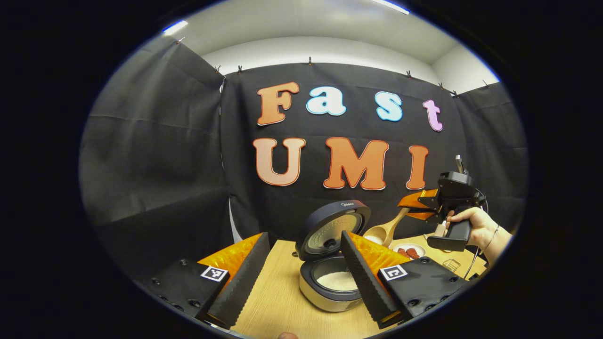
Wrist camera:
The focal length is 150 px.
Who's farther from the camera here, point (399, 237) or the wooden spoon at pixel (384, 230)? Tell me briefly.
Of the two, point (399, 237) and the wooden spoon at pixel (384, 230), the farther is point (399, 237).

does point (231, 262) exceed 20 cm in distance from the camera
nope

In this image, is point (219, 226) over 100 cm away from the camera?
nope

How far is the wooden spoon at pixel (384, 230) away from point (231, 262) (cm)? A rough figure will do. Tell me briefly.
A string stretched from the wooden spoon at pixel (384, 230) to point (231, 262) would measure 33 cm.

I'm trying to figure out if point (357, 90) or point (175, 173) is closer to the camera. Which? Tell me briefly.
Point (357, 90) and point (175, 173) differ in depth, and the closer of them is point (175, 173).

farther from camera: point (401, 230) or point (407, 209)? Tell me briefly.
Of the pair point (401, 230) and point (407, 209), the one farther out is point (401, 230).

